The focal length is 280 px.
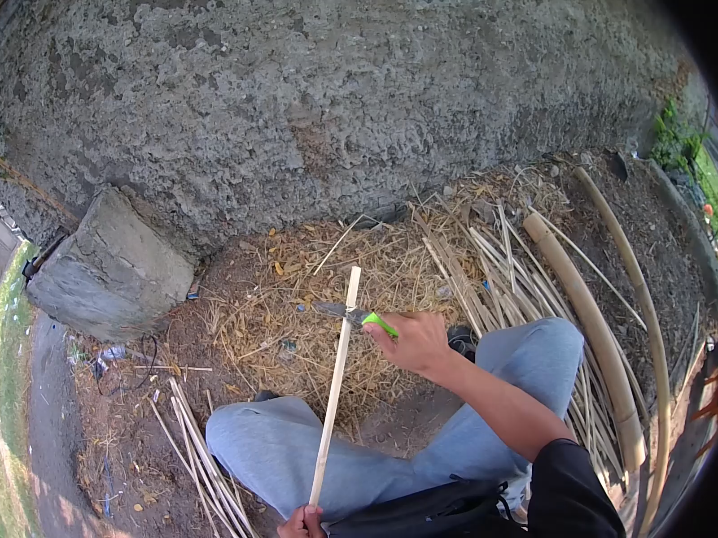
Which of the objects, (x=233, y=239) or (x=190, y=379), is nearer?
(x=190, y=379)

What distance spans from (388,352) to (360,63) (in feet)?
2.347

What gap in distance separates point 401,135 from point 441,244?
0.404m

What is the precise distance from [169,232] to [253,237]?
0.344 meters

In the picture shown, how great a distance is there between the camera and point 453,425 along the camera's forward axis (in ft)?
1.565

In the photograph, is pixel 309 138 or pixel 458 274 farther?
pixel 458 274

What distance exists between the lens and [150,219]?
0.782 meters

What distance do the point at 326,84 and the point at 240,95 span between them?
0.782 ft

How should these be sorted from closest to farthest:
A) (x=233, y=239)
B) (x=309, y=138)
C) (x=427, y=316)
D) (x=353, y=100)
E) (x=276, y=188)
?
(x=427, y=316), (x=353, y=100), (x=309, y=138), (x=276, y=188), (x=233, y=239)

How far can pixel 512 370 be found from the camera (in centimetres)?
38.8

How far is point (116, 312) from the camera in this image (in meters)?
0.767

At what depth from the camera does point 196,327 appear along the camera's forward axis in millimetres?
904

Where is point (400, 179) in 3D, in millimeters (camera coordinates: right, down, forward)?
(164, -341, 1016)

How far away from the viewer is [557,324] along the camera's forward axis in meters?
0.351

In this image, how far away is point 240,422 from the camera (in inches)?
14.18

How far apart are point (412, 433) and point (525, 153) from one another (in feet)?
4.046

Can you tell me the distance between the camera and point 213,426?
13.81 inches

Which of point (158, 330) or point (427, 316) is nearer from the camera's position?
point (427, 316)

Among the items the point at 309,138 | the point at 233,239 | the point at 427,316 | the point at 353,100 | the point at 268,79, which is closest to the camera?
the point at 427,316

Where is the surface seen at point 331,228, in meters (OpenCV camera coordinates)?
(-0.107, -0.158, 1.074)

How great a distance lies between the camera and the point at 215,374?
33.47 inches

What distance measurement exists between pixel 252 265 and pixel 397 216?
63.7cm

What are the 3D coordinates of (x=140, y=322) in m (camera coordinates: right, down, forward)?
(-0.884, 0.223, 0.857)
